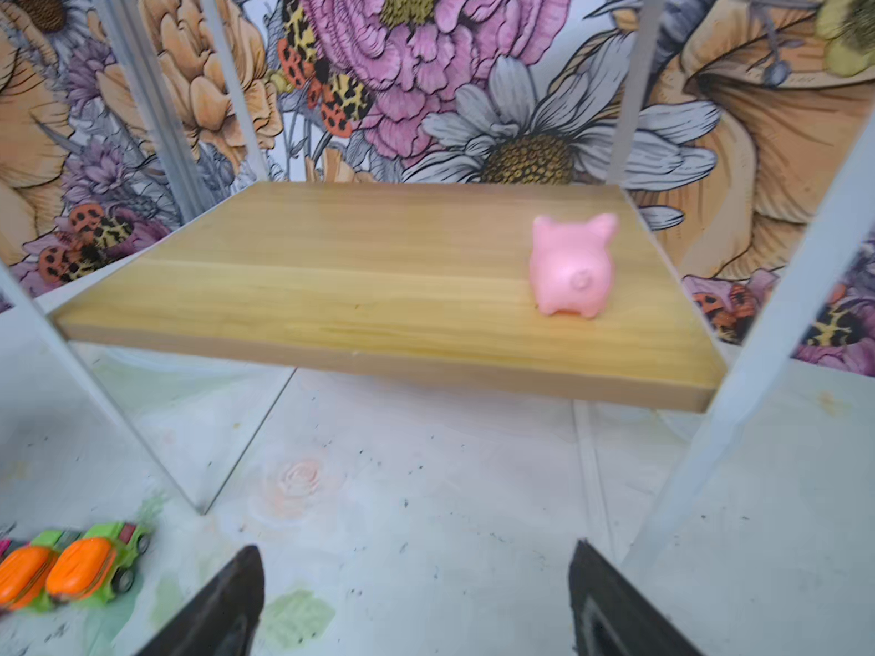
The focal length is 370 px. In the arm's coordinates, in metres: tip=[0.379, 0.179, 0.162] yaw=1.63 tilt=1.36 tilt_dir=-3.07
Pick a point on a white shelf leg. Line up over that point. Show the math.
White shelf leg: pixel (853, 190)
Going straight down, the gripper lands: below the image
Gap right in the image ≈ 0.093 m
Gap up in the image ≈ 0.036 m
Image right, in the arm's axes = (cos(yaw), sin(yaw)) = (cos(1.63), sin(1.63)) = (-0.059, 0.998)
Image up, in the arm's axes = (-sin(yaw), cos(yaw)) = (-0.998, -0.059)
Move = gap right × image right + gap up × image up = 0.093 × (-0.059, 0.998) + 0.036 × (-0.998, -0.059) = (-0.041, 0.091) m
Goal = tip + move = (0.379, 0.179) + (-0.041, 0.091) = (0.338, 0.270) m
Distance to move = √((-0.041)² + 0.091²) = 0.100 m
Lined up before moving (within 0.02 m)? 0.100 ≥ 0.02, so no
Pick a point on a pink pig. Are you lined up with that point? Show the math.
Pink pig: pixel (571, 269)
Going straight down, the gripper lands: below the image
Gap right in the image ≈ 0.061 m
Gap up in the image ≈ 0.082 m
Image right, in the arm's axes = (cos(yaw), sin(yaw)) = (cos(1.63), sin(1.63)) = (-0.059, 0.998)
Image up, in the arm's axes = (-sin(yaw), cos(yaw)) = (-0.998, -0.059)
Move = gap right × image right + gap up × image up = 0.061 × (-0.059, 0.998) + 0.082 × (-0.998, -0.059) = (-0.085, 0.056) m
Goal = tip + move = (0.379, 0.179) + (-0.085, 0.056) = (0.294, 0.235) m
Distance to move = √((-0.085)² + 0.056²) = 0.102 m
Lined up (within 0.02 m)? 0.102 ≥ 0.02, so no
